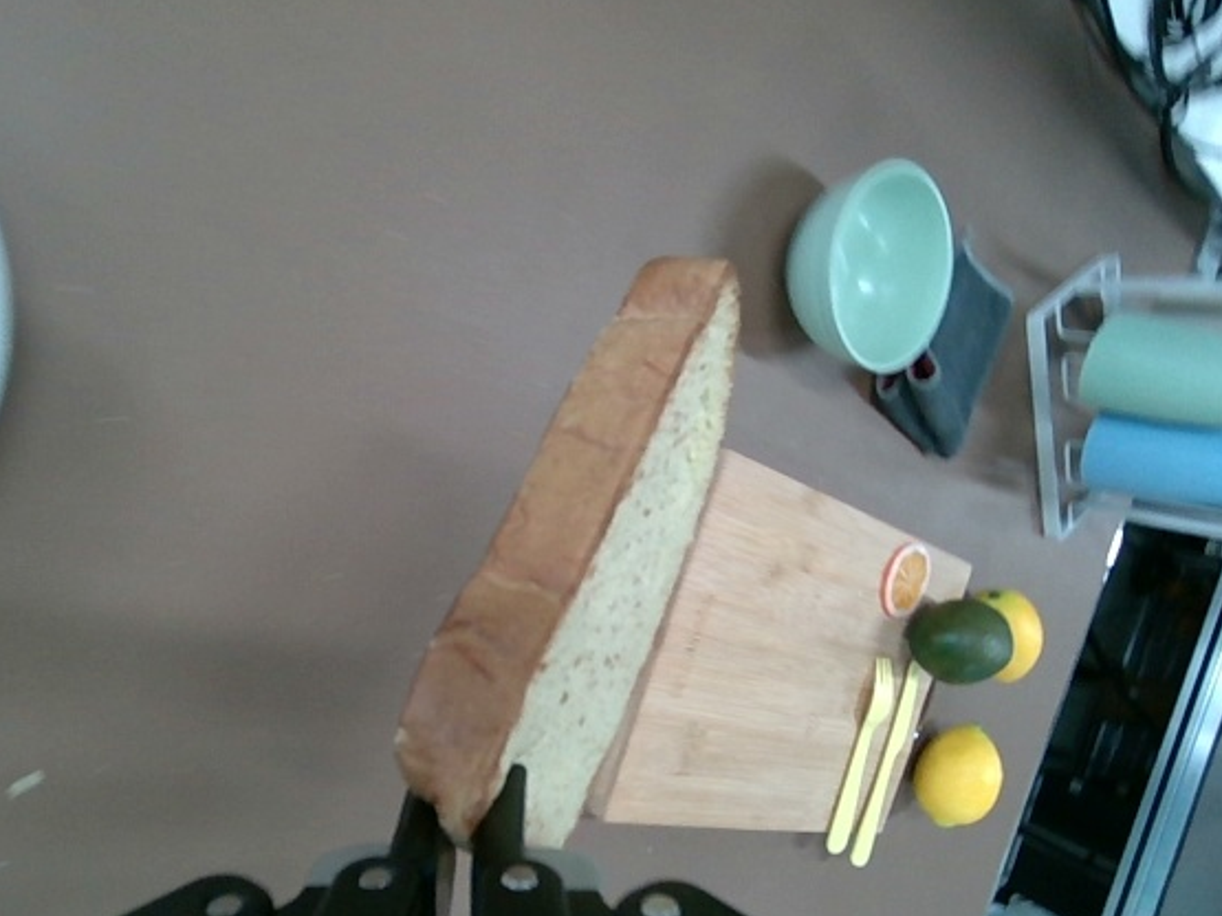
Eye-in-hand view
> need width of the avocado
about 7.5 cm
> camera to the orange slice distance pls
about 64.4 cm
